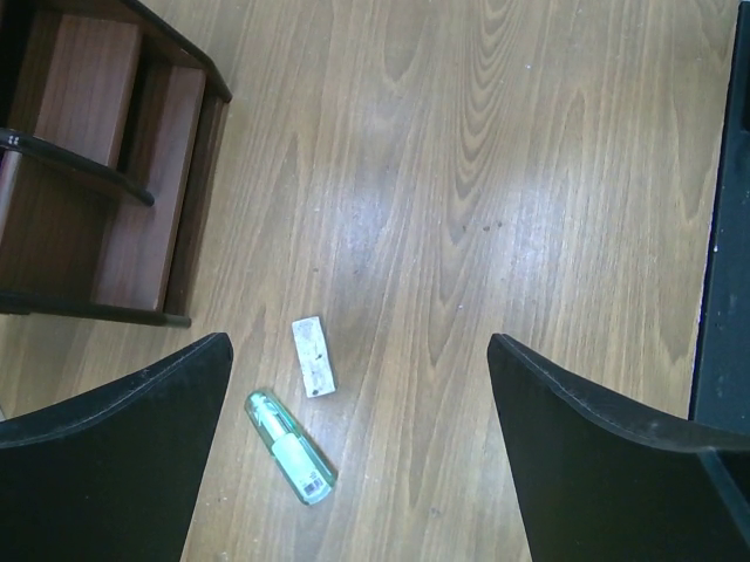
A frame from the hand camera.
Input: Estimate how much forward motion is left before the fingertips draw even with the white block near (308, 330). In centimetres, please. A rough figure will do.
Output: 10
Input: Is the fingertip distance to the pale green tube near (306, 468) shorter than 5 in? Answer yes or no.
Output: No.
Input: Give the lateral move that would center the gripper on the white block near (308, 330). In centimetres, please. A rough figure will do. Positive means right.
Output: -4
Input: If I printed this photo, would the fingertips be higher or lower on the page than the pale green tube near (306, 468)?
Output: Higher.
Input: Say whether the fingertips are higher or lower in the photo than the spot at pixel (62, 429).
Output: Higher.
